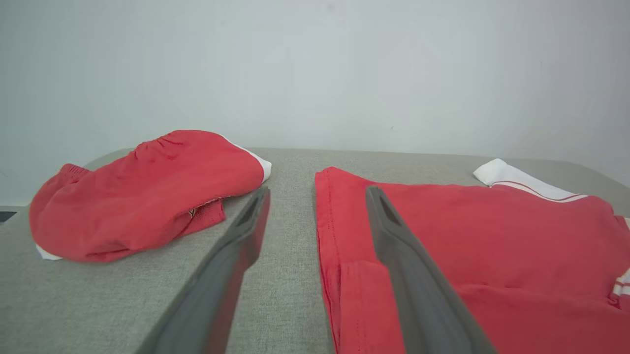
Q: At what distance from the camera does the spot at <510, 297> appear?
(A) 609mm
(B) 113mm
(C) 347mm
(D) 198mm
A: D
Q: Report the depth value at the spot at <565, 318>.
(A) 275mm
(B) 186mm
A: B
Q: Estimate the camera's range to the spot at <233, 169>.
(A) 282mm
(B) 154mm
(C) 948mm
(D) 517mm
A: A
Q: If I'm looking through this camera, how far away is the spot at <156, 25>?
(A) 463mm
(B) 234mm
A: A
